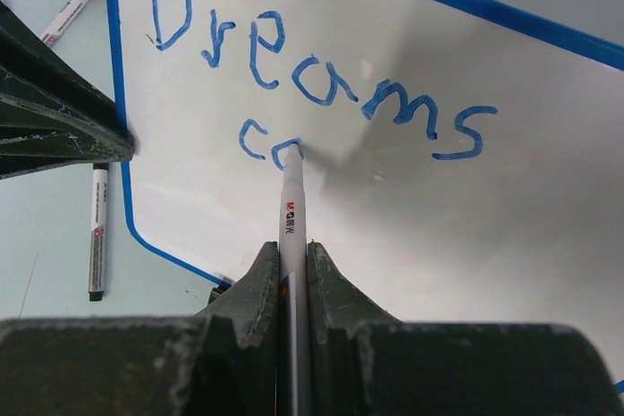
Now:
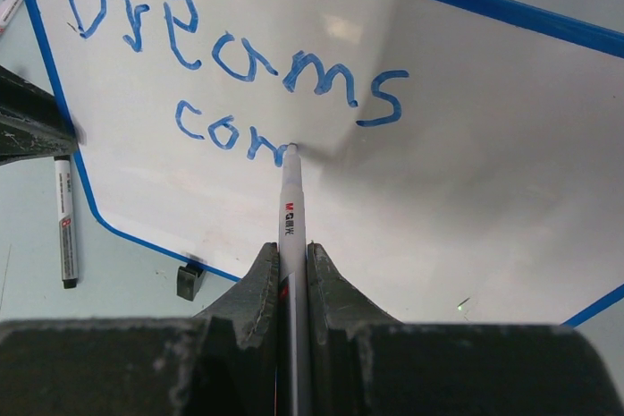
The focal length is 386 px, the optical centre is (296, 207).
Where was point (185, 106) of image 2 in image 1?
[252, 125]
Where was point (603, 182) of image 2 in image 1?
out of view
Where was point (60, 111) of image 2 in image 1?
[118, 119]
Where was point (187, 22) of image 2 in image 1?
[272, 42]
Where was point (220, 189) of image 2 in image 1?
[272, 211]
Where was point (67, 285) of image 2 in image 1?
[93, 298]
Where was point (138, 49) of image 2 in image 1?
[214, 65]
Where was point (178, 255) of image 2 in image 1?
[210, 276]
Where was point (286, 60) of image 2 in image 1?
[369, 87]
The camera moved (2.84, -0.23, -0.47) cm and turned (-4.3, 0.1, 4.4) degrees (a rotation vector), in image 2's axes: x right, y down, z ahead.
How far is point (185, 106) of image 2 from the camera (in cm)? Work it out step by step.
Same point in image 1: (252, 125)
Lens distortion: small
With the camera's turn undone = (252, 125) rotated by (4.3, -0.1, -4.4) degrees = (243, 98)
Parallax in x = 243 − 185 = 58 px
Pixels from centre = 243 − 296 = -53 px
Depth = (focal length × move right − pixels from centre × move ahead) ÷ parallax = (386 × 2.84 − (-53) × (-0.47)) ÷ 58 = (1096.24 − 24.91) ÷ 58 = 1071.33 ÷ 58 = 18.5 cm
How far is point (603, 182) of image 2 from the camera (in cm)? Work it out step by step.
Same point in image 1: out of view, so can't triangulate
Depth by eye ≈ 14.7 cm
